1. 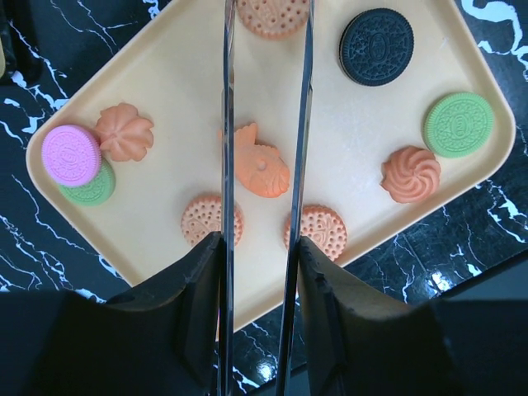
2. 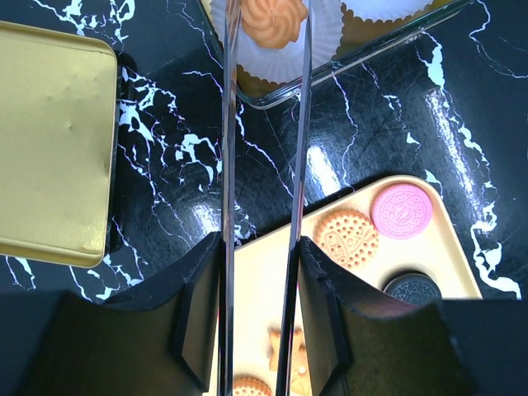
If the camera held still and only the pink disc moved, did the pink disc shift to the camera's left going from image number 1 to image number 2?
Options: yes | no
no
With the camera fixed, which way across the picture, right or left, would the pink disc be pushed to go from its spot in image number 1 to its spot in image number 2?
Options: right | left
right
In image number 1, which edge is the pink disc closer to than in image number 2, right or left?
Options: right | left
left
